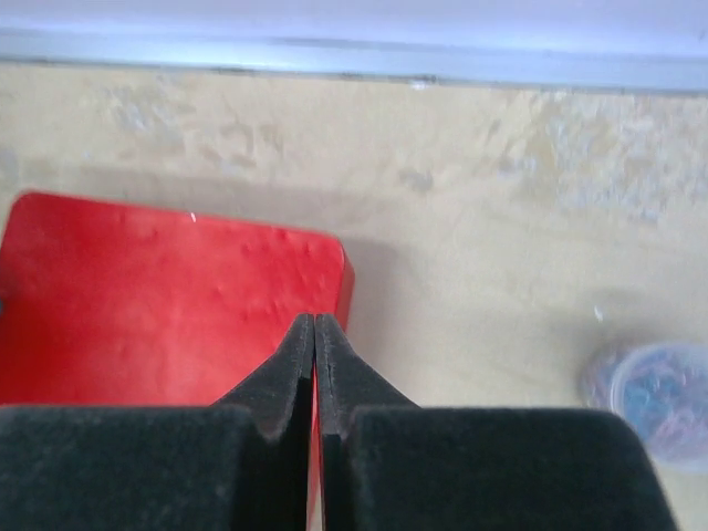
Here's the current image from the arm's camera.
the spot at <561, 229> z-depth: 30.5 centimeters.
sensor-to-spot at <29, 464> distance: 3.0 centimeters.
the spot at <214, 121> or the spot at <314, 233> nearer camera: The spot at <314, 233>.
